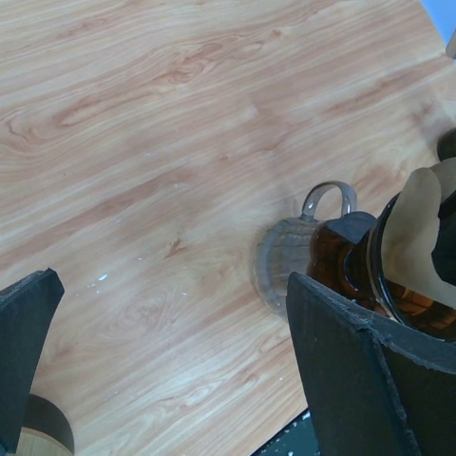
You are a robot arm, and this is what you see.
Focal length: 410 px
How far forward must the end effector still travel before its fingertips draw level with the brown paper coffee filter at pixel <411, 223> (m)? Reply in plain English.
The gripper's remaining advance to be level with the brown paper coffee filter at pixel <411, 223> is 0.078 m.

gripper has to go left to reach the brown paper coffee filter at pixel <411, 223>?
No.

